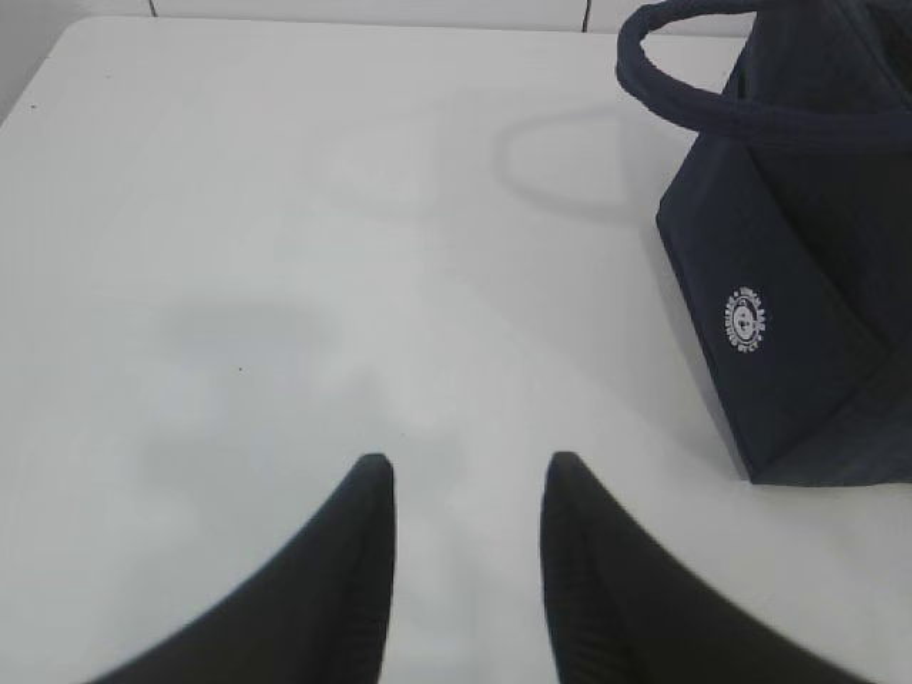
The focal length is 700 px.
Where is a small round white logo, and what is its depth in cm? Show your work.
Pixel: (748, 321)
Endpoints: (745, 287), (745, 352)
Apparent size = 352 − 287 = 65 px
Actual size ≈ 2.6 cm
Distance = focal length × actual size / apparent size = 700 × 2.6 / 65 = 28.0 cm
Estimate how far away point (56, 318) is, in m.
0.335
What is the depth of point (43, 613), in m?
0.252
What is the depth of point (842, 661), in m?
0.246
